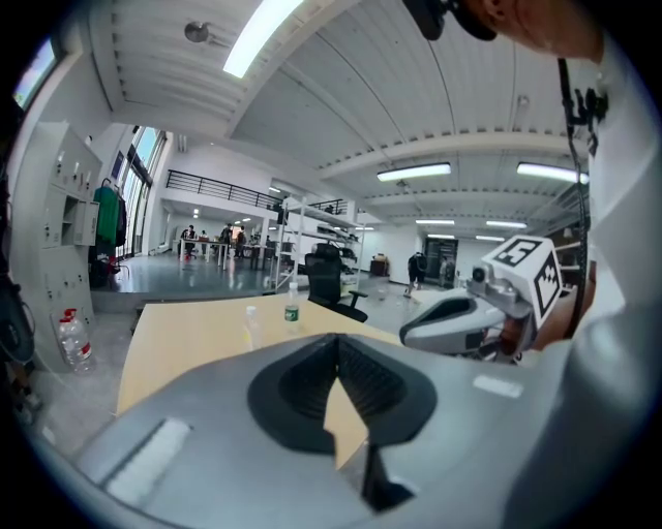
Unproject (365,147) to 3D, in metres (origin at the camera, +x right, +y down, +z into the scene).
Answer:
(0.543, -1.716, 2.126)

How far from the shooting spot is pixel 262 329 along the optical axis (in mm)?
653

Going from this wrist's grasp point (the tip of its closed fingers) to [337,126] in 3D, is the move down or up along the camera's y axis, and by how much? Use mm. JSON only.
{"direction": "up", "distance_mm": 1809}

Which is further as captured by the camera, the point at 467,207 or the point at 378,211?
the point at 378,211

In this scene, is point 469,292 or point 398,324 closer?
point 469,292

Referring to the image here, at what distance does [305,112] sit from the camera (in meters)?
1.504

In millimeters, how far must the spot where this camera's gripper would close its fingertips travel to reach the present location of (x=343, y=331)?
709

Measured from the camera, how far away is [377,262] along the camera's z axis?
5.816 m

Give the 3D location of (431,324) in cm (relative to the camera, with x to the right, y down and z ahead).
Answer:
(10.1, 7.0, 13.3)

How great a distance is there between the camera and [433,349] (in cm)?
11.8

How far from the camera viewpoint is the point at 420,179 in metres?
2.753

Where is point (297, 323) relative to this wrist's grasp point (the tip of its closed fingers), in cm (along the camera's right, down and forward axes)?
(-15.9, 25.2, 54.3)

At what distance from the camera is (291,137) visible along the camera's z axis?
204.0 cm

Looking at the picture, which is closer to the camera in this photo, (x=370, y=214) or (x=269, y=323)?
(x=269, y=323)

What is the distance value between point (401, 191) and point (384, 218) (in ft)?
5.592

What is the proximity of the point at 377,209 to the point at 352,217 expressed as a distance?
130.1 centimetres

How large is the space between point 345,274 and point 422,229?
376.3 cm

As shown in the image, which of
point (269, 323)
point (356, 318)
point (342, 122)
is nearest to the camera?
point (269, 323)

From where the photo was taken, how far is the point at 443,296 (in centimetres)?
17.6

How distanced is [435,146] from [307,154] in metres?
2.072

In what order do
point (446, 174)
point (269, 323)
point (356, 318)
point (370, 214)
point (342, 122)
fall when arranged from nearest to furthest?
point (269, 323)
point (356, 318)
point (342, 122)
point (446, 174)
point (370, 214)

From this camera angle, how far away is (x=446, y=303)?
16.3cm

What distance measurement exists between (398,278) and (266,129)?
19.148ft

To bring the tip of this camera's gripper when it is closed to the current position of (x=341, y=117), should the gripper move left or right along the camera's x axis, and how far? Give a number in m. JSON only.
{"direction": "right", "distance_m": 0.126}

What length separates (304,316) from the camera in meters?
0.856

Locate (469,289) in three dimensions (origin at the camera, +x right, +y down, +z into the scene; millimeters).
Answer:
(180, 45, 161)

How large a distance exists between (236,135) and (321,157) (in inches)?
58.32
